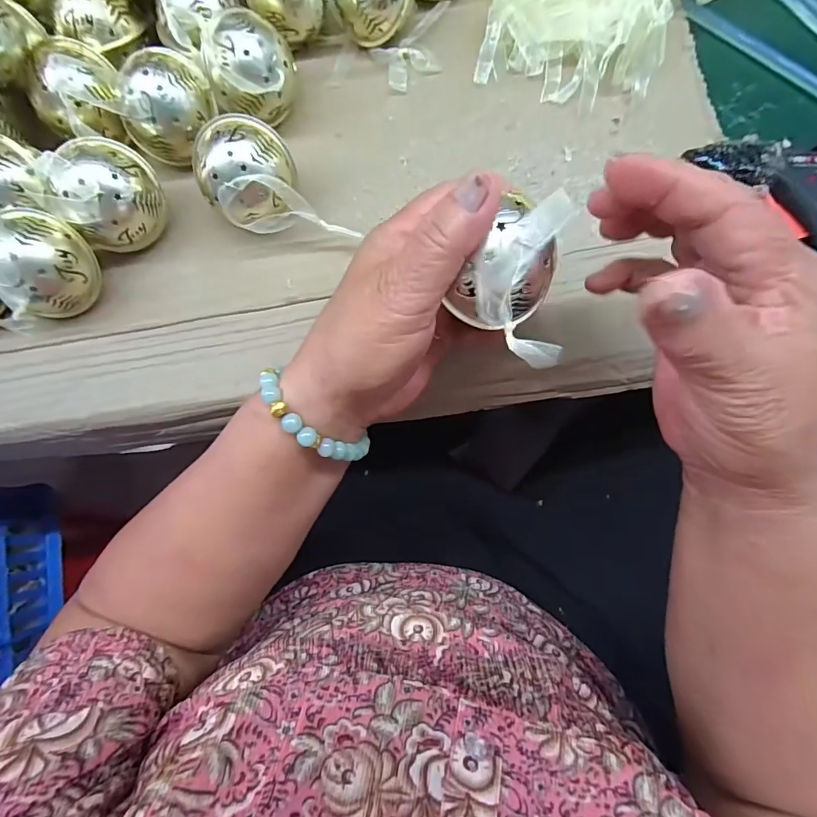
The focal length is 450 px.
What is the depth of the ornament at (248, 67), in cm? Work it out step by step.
Edge pixels: (248, 9), (248, 114)
True size: about 6.7 cm
Size in pixels = 114 - 9 = 105 px
Distance = focal length * true size / size in pixels = 450 * 6.7 / 105 = 28.7 cm
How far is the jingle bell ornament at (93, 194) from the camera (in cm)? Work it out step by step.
Edge pixels: (44, 194), (164, 195)
True size: about 7.4 cm
Size in pixels = sqrt((164 - 44)^2 + (195 - 194)^2) = 120 px
Distance = focal length * true size / size in pixels = 450 * 7.4 / 120 = 27.8 cm
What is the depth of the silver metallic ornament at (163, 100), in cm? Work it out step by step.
Edge pixels: (168, 49), (169, 166)
True size: about 7.3 cm
Size in pixels = sqrt((169 - 168)^2 + (166 - 49)^2) = 117 px
Distance = focal length * true size / size in pixels = 450 * 7.3 / 117 = 28.1 cm
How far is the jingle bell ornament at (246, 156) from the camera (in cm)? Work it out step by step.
Edge pixels: (244, 114), (244, 229)
True size: about 7.1 cm
Size in pixels = 229 - 114 = 115 px
Distance = focal length * true size / size in pixels = 450 * 7.1 / 115 = 27.8 cm
